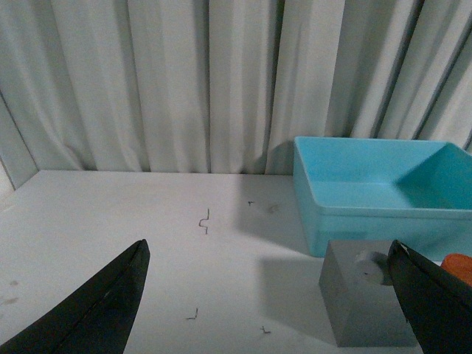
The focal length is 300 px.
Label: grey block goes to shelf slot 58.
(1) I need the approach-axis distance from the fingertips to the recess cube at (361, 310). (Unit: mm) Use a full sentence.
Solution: The fingertips would draw even with the recess cube at (361, 310) after a forward move of 112 mm.
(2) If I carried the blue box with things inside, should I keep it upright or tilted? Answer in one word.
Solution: Upright
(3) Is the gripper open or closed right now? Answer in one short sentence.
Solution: The gripper is open.
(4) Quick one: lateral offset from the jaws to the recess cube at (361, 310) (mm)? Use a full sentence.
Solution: The lateral shift required before the jaws line up with the recess cube at (361, 310) is 118 mm right.
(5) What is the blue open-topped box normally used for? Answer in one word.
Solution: Storage
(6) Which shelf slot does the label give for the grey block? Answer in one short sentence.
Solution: The grey block goes to shelf slot 58.
